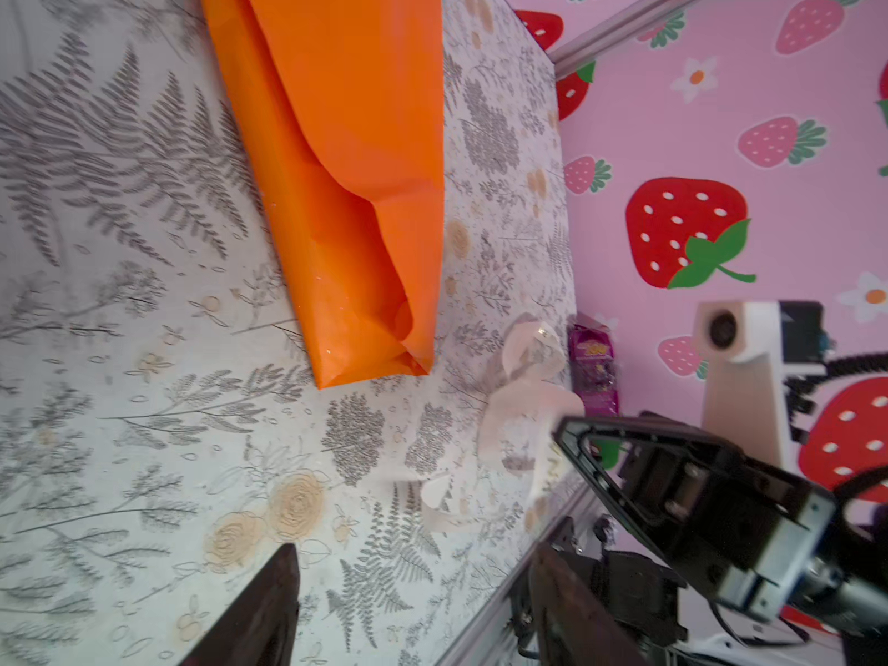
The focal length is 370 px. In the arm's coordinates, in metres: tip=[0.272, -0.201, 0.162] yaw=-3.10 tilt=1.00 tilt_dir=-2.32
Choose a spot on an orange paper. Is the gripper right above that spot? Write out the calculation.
Orange paper: pixel (331, 70)
Spot straight below the gripper: (194, 489)
Error right in the picture ≈ 0.034 m
Error up in the picture ≈ 0.223 m
Picture right, in the arm's axes = (cos(yaw), sin(yaw)) = (cos(-3.10), sin(-3.10)) = (-0.999, -0.042)
Picture up, in the arm's axes = (-sin(yaw), cos(yaw)) = (0.042, -0.999)
Move = error right · picture right + error up · picture up = 0.034 · (-0.999, -0.042) + 0.223 · (0.042, -0.999) = (-0.025, -0.224) m
Goal = tip + move = (0.272, -0.201) + (-0.025, -0.224) = (0.247, -0.425) m
Distance to move = √((-0.025)² + (-0.224)²) = 0.225 m
Lined up (within 0.02 m)? 0.225 ≥ 0.02, so no
